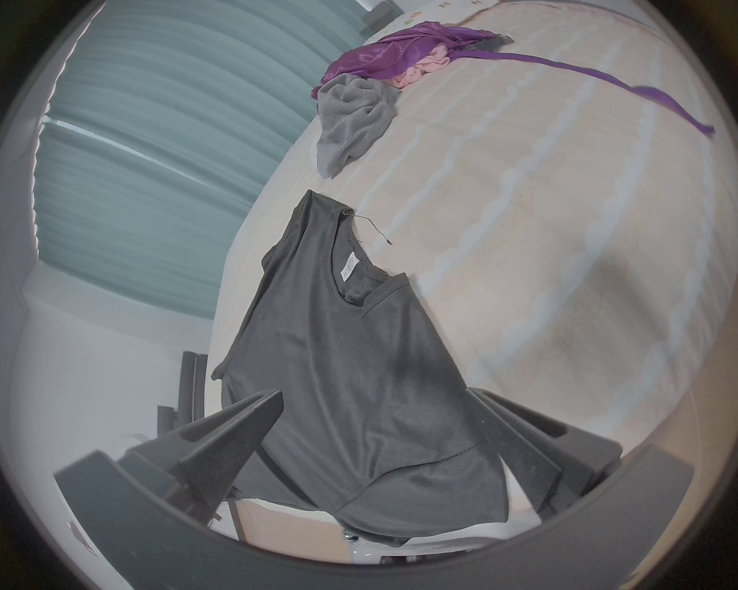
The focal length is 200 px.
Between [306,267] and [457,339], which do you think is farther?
[306,267]

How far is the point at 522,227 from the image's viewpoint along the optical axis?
0.386ft

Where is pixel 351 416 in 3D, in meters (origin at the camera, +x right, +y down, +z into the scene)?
(-0.016, 0.110, 0.163)

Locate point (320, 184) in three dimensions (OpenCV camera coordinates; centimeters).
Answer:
(-10.1, -23.1, 37.9)

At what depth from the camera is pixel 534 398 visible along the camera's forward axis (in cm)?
8.9

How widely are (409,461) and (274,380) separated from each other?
0.780 feet

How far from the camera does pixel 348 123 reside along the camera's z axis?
0.25 m

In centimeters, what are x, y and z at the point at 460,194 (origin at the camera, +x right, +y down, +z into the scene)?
(8.4, -9.1, 15.9)

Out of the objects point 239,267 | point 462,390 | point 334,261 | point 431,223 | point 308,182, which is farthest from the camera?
point 239,267

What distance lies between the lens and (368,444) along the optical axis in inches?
5.66

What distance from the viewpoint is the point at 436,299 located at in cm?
15.2

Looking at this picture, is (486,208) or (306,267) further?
(306,267)

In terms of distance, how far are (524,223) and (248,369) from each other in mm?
483

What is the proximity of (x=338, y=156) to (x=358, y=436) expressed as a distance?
39.0 centimetres

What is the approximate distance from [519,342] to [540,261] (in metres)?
0.06

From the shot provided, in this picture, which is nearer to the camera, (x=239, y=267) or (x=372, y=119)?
(x=372, y=119)

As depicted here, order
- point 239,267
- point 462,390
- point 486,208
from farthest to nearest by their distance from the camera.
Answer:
1. point 239,267
2. point 486,208
3. point 462,390

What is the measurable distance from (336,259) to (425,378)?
0.18 meters

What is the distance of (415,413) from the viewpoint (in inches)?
5.08

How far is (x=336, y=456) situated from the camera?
6.36 inches

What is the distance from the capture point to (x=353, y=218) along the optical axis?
10.05 inches

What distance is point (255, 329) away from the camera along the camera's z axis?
1.241 feet

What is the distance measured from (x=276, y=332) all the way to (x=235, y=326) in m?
0.34
